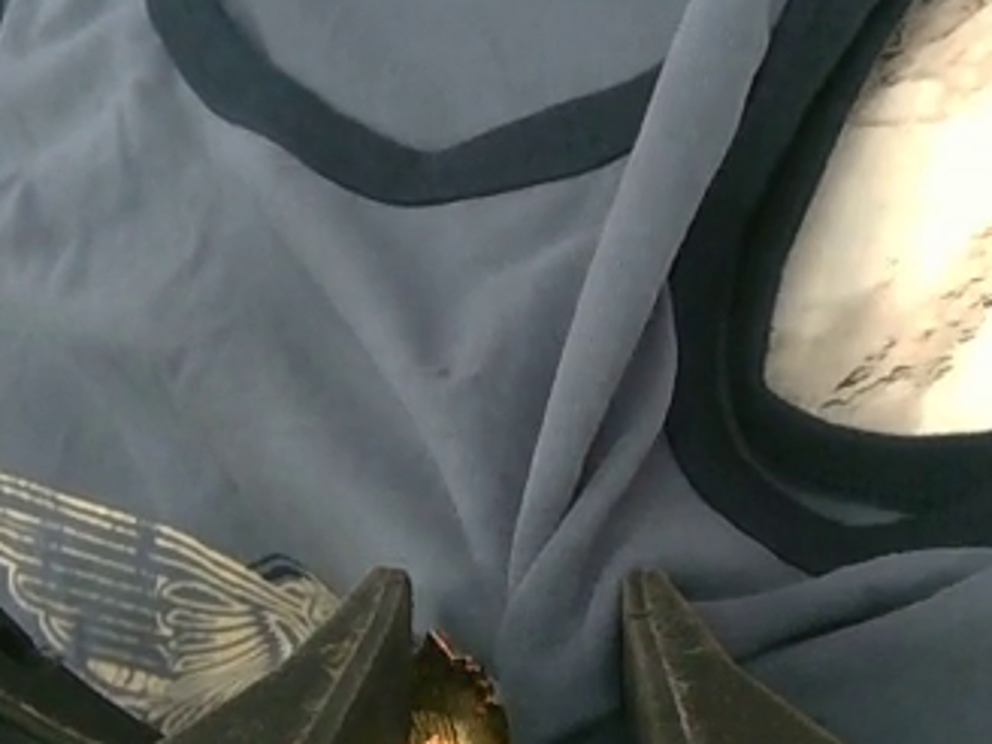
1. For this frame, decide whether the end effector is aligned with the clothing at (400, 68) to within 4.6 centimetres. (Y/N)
Y
